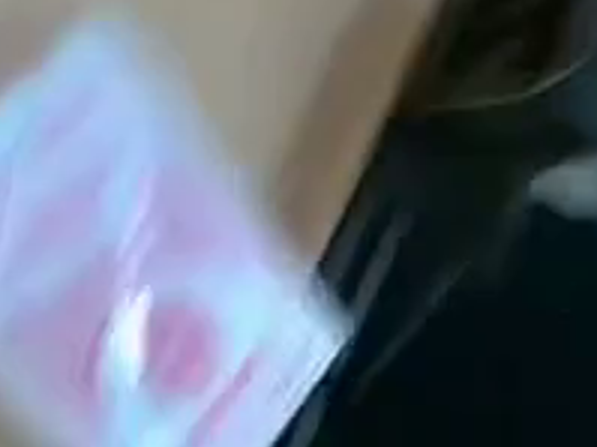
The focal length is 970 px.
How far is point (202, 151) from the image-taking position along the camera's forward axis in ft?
0.761

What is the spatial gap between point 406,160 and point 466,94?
2.3 cm

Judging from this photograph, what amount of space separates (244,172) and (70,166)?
4.8cm

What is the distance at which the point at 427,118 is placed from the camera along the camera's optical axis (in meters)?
0.256

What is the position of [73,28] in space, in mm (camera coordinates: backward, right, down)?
(-211, -48, -41)

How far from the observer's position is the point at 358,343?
10.14 inches

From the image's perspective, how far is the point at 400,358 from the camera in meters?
0.267

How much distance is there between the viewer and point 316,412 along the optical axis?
9.79 inches

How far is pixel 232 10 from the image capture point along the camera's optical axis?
240 mm

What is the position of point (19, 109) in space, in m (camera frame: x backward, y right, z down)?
(-0.202, -0.058, -0.023)

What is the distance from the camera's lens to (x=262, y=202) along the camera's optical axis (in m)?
0.244

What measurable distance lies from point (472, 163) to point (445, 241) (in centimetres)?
2.0

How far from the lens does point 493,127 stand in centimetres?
24.5

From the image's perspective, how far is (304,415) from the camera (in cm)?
24.6

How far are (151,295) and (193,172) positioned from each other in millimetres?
31

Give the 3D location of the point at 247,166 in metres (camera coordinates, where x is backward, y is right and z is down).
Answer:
(-0.241, -0.013, -0.013)
